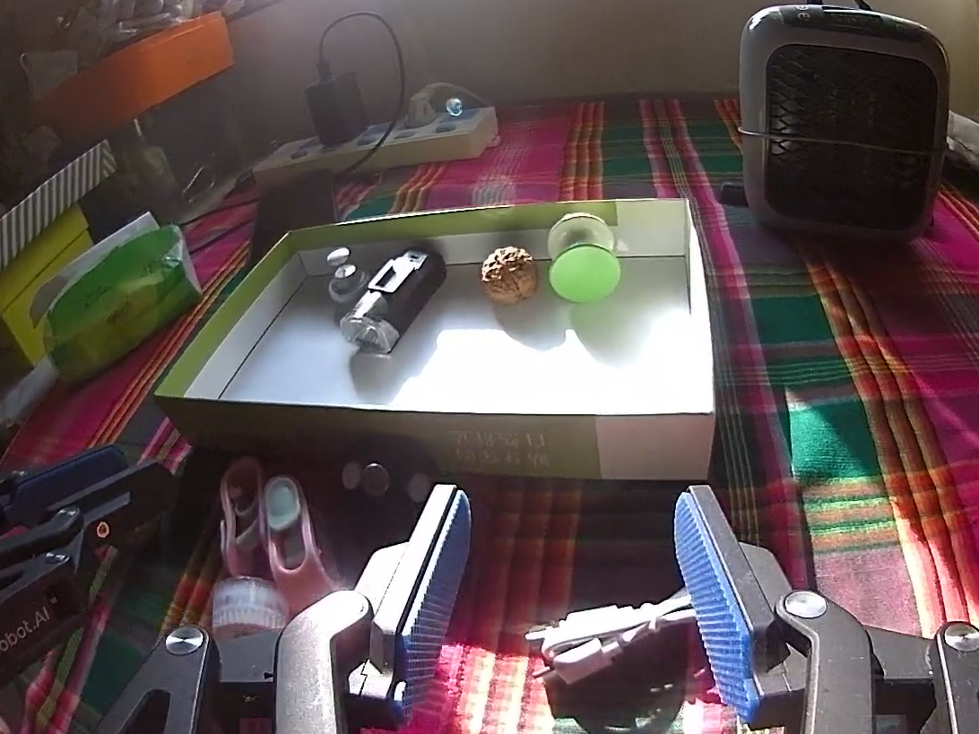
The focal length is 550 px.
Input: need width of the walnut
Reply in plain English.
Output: It measures about 1.1in.
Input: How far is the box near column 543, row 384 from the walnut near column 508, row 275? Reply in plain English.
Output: I get 2.4in.
